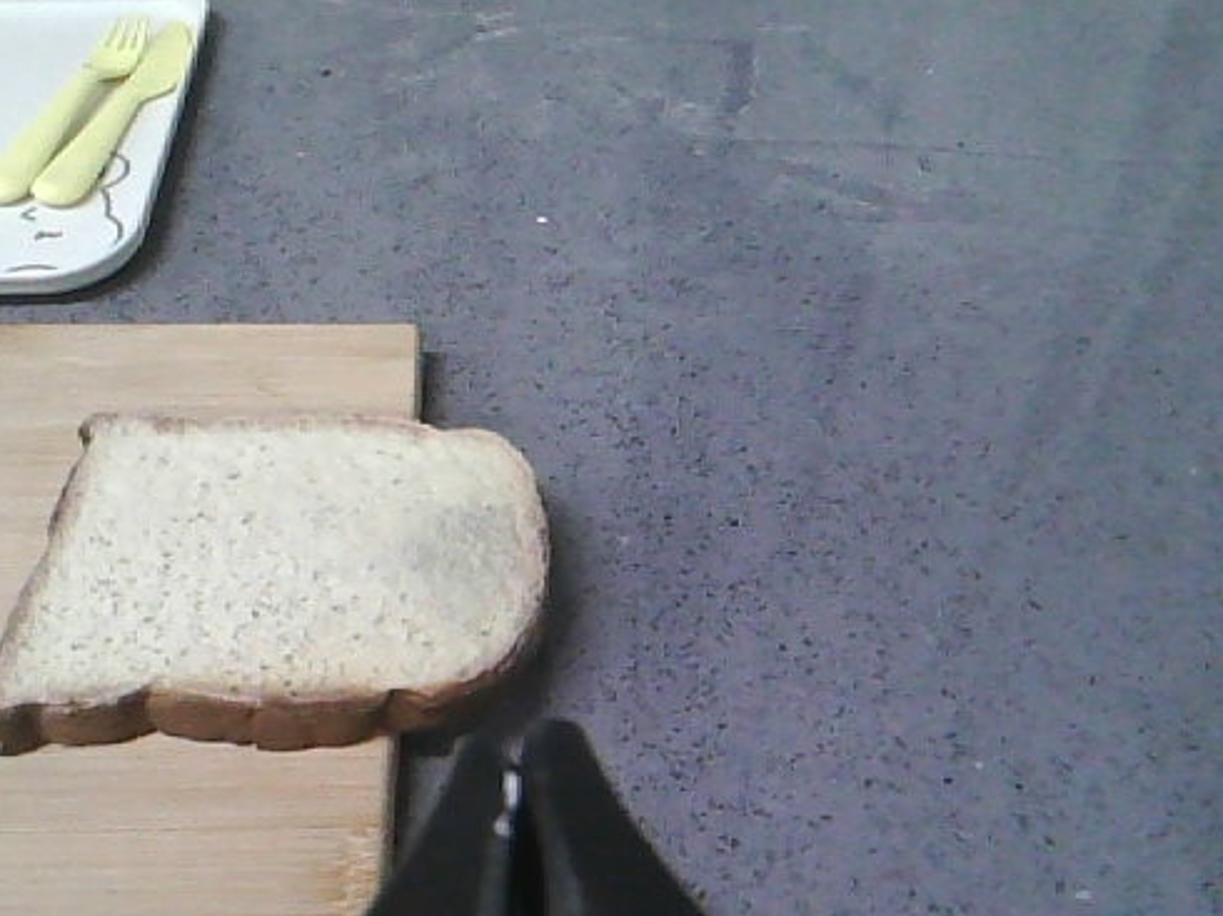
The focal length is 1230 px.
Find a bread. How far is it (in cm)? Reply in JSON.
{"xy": [298, 580], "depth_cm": 33.0}
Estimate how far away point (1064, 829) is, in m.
0.31
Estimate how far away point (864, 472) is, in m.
0.40
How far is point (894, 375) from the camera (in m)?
0.44
